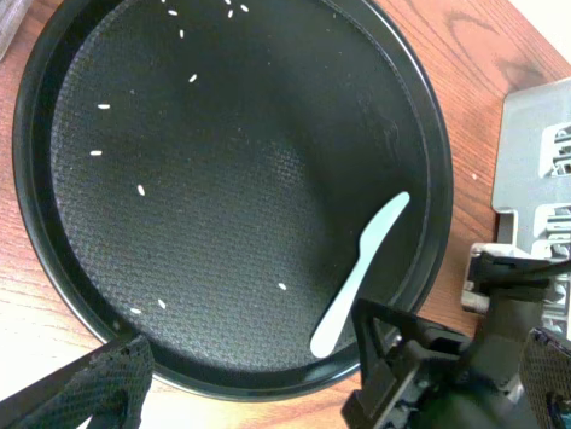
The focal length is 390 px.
The arm's lateral step to align the jaws with the white spoon seen at x=378, y=227 is 0.039 m to the right.
Lining my fingers up with the textured round black tray seen at x=271, y=146 takes a sideways move of 0.054 m to the left.
The textured round black tray seen at x=271, y=146 sits 0.320 m from the camera.
The white spoon seen at x=378, y=227 sits 0.377 m from the camera.
